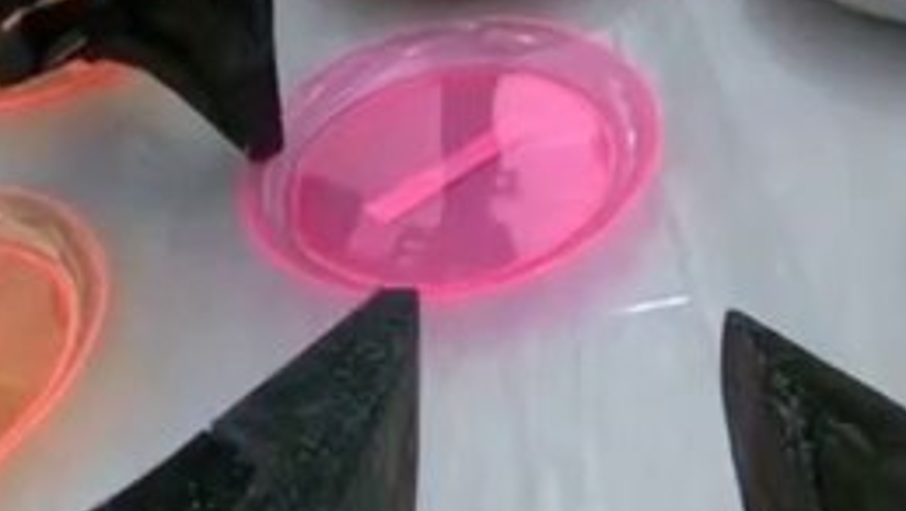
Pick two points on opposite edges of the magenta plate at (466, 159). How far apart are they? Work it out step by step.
Actual span ≈ 15.8 cm
Opposite edges: (243, 185), (659, 133)
Span in pixels = √((659 − 243)² + (185 − 133)²) = 419 px
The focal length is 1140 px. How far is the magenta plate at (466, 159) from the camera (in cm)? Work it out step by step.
Depth = focal length × actual span ÷ span in pixels = 1140 × 15.8 ÷ 419 = 43.0 cm
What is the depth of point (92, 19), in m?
0.430
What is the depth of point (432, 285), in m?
0.380
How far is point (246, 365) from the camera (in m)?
0.371
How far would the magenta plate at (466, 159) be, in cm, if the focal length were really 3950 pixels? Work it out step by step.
Depth = focal length × actual span ÷ span in pixels = 3950 × 15.8 ÷ 419 = 148.9 cm
